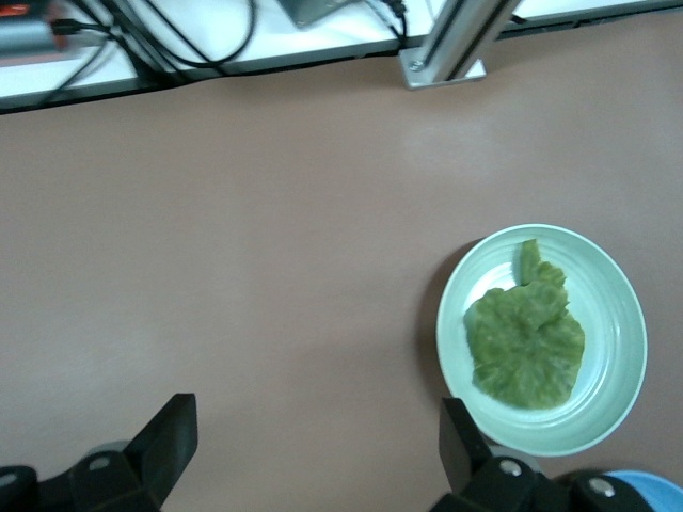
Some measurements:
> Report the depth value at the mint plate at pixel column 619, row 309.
380 mm.
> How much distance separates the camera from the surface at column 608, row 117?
431 mm.
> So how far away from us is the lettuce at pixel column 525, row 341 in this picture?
365 mm.
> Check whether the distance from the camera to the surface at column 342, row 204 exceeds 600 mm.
No.
